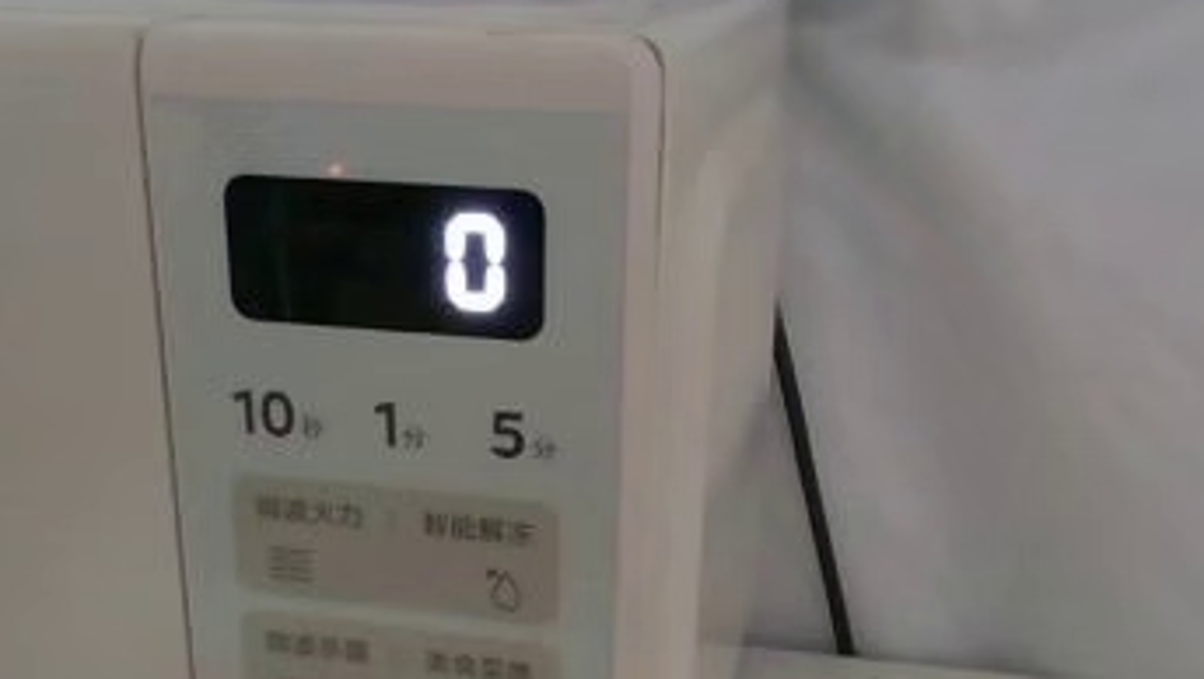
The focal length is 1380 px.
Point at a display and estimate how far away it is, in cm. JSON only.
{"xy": [323, 250], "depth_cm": 21.8}
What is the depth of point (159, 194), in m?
0.22
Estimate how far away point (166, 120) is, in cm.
21.6
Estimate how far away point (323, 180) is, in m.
0.21
